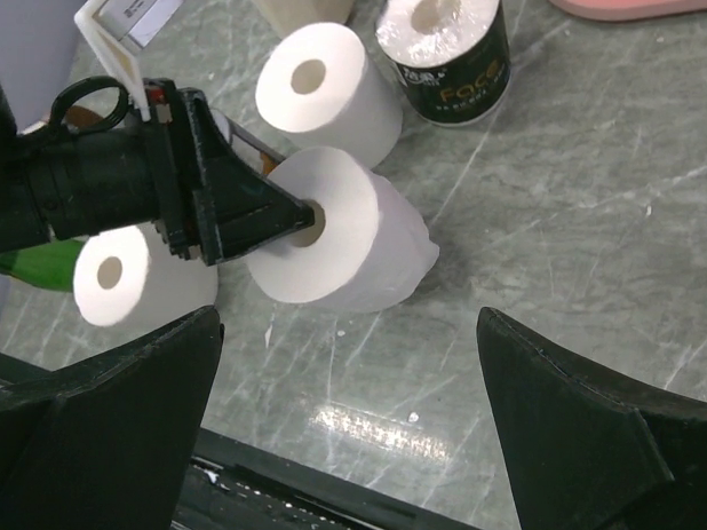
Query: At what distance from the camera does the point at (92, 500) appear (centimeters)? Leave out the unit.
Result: 8.2
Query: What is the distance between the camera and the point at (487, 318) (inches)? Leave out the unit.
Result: 5.4
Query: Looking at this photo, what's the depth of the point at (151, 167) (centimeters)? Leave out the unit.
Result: 24.4
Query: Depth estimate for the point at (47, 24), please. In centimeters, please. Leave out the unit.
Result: 74.7
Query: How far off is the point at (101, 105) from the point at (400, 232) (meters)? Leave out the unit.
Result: 0.614
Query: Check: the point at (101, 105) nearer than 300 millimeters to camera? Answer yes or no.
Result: no
